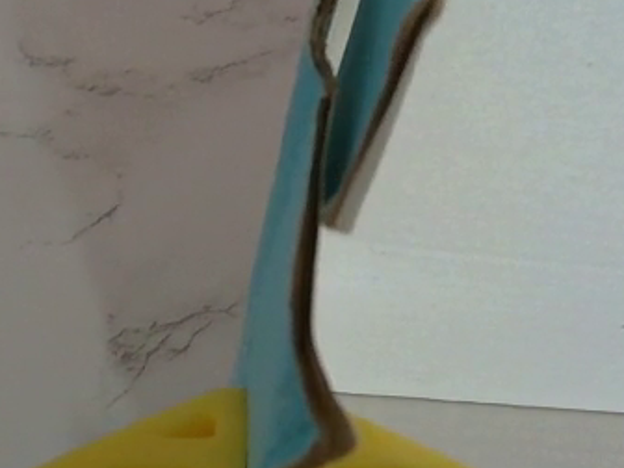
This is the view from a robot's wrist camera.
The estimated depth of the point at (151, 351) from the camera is 17.2 centimeters.
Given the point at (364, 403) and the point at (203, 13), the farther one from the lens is the point at (203, 13).
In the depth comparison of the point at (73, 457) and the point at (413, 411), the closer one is the point at (73, 457).
